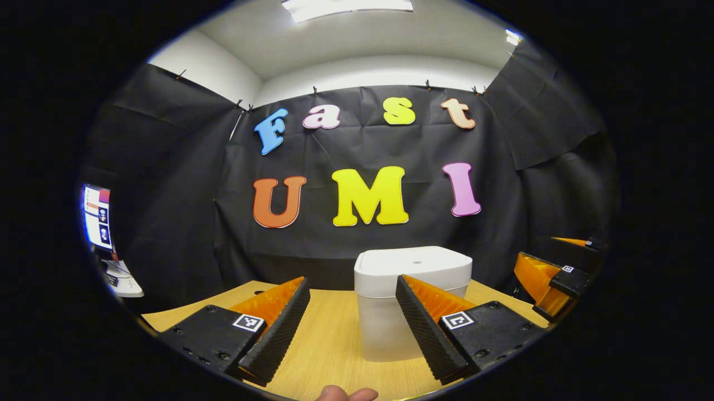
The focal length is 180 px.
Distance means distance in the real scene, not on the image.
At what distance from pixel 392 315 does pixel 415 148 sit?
0.90 metres

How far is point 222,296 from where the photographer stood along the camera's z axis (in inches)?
19.01

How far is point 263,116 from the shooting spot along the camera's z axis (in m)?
1.01

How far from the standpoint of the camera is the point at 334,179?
88.1 centimetres

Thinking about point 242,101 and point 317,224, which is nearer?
point 317,224

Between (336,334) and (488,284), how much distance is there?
0.80 m

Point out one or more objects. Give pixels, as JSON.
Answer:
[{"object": "wooden table", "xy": [329, 345]}]

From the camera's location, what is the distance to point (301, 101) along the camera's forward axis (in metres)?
1.01

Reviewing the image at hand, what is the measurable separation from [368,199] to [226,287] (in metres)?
1.03

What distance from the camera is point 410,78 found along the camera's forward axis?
1025mm

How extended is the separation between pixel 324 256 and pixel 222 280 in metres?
0.68

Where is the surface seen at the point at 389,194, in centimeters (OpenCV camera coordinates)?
(16.4, -5.5, 84.3)

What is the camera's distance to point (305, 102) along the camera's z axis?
1007mm

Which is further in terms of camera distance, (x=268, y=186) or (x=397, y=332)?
(x=268, y=186)

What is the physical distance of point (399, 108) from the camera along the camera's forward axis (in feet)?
3.11

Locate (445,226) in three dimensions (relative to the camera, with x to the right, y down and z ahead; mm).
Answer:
(440, 123, 779)

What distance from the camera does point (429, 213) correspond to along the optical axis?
0.80 metres
